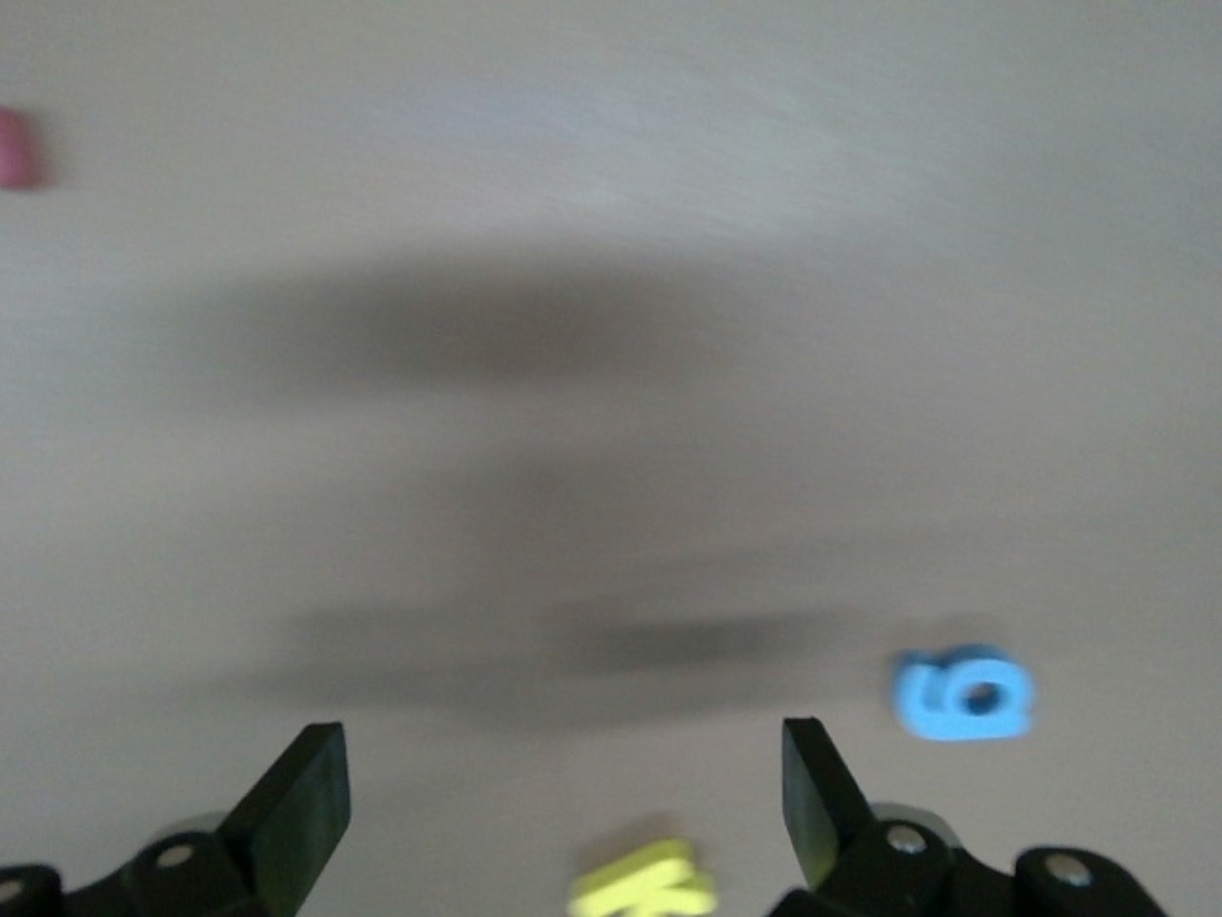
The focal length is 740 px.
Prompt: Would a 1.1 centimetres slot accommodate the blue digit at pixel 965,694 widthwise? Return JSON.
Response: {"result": false}

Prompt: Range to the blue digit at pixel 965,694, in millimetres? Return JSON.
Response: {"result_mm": 205}

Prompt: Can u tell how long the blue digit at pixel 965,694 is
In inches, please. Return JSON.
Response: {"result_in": 1.5}

